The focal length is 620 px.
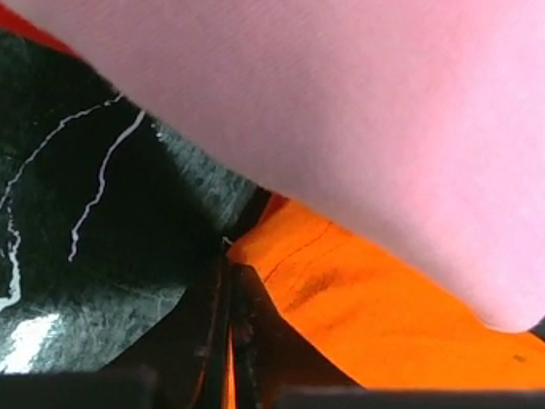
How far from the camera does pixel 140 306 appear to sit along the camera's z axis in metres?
0.148

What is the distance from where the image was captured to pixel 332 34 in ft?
0.219

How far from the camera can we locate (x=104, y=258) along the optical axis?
140 mm

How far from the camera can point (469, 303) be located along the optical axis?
0.101m

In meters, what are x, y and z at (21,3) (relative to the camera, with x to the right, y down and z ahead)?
(-0.024, -0.020, 0.059)

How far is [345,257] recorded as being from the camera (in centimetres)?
16.2

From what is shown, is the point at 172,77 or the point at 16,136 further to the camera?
the point at 16,136

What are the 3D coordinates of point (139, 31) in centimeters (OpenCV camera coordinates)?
(-1.3, -1.7, 6.1)

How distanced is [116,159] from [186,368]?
2.50 inches

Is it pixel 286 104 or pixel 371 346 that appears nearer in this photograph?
pixel 286 104

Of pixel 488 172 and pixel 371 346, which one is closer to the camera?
pixel 488 172

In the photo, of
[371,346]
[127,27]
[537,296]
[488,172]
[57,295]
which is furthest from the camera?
[371,346]

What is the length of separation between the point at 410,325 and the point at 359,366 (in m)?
0.018

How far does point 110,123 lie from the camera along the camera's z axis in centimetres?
12.9

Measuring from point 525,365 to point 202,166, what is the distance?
0.412 feet

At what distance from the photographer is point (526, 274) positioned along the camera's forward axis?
0.101 meters

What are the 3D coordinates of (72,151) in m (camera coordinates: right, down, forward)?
(-0.042, -0.011, 0.128)

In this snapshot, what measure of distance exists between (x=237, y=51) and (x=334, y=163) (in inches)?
0.73

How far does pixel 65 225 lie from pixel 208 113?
7.7 centimetres

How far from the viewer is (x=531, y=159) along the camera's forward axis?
8.9cm

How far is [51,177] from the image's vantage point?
0.422 ft

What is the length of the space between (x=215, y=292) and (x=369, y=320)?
0.064 m

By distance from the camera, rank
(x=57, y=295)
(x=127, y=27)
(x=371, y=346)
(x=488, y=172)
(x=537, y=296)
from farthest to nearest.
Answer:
(x=371, y=346)
(x=57, y=295)
(x=537, y=296)
(x=488, y=172)
(x=127, y=27)
